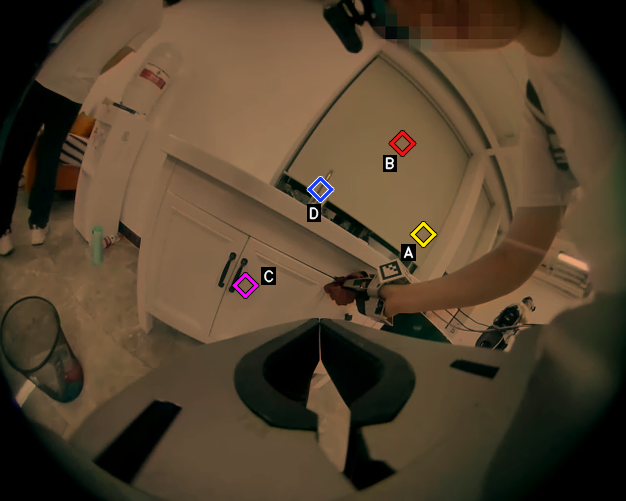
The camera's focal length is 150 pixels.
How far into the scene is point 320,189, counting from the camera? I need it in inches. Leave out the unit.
29.8

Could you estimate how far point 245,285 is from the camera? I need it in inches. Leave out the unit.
16.4

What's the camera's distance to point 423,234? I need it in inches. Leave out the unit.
49.6

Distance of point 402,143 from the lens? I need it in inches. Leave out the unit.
39.4

